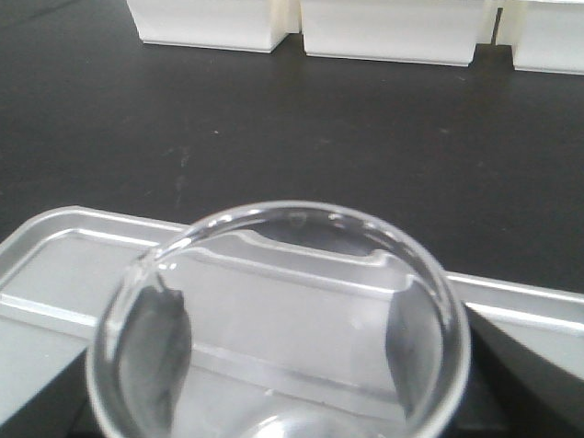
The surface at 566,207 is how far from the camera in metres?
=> Looks like 0.210m.
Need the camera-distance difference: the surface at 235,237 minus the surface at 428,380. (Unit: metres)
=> Roughly 0.026m farther from the camera.
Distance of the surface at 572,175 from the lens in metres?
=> Roughly 0.228m.
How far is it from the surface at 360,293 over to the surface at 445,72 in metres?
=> About 0.219m.
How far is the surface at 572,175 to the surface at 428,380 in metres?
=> About 0.189m apart.
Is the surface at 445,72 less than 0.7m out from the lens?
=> yes
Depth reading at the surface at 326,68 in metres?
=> The depth is 0.351m.
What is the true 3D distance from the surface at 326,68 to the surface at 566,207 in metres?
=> Best guess: 0.206m.
